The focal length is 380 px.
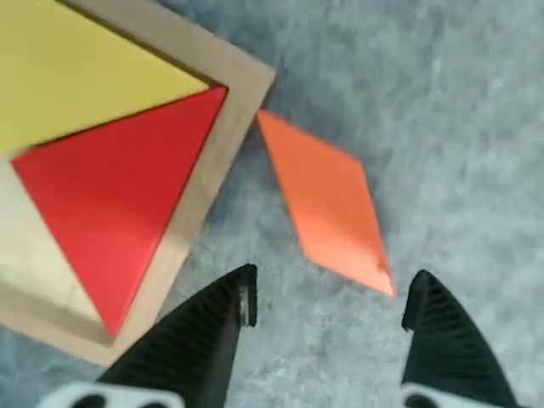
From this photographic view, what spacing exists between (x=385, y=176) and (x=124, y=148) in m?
0.083

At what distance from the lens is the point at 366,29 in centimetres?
11.3

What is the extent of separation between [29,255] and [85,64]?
7.3 cm

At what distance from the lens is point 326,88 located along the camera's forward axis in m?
0.118

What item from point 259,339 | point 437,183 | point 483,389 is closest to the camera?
point 483,389

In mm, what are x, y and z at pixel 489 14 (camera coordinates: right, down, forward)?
(60, -55, 111)

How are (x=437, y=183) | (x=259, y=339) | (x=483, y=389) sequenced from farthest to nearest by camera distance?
(x=259, y=339)
(x=437, y=183)
(x=483, y=389)

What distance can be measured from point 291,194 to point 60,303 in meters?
0.096

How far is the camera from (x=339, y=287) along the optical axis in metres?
0.141

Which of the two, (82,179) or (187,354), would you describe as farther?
(82,179)

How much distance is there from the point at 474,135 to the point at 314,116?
0.168ft

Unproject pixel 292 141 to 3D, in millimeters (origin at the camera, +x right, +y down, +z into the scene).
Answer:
(4, -19, 117)

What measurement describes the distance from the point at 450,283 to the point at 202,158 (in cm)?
9.8

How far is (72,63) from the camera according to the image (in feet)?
0.354

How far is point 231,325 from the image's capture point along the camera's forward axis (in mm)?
103

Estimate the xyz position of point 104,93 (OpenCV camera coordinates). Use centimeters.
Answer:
(-5.1, -3.2, 11.0)

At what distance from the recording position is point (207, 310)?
10.0 centimetres

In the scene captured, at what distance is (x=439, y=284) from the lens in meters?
0.111

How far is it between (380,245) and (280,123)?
0.051 m

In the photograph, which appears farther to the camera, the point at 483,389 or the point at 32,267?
the point at 32,267

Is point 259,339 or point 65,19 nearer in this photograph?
point 65,19

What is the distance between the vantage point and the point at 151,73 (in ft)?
0.356

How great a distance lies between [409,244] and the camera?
134mm
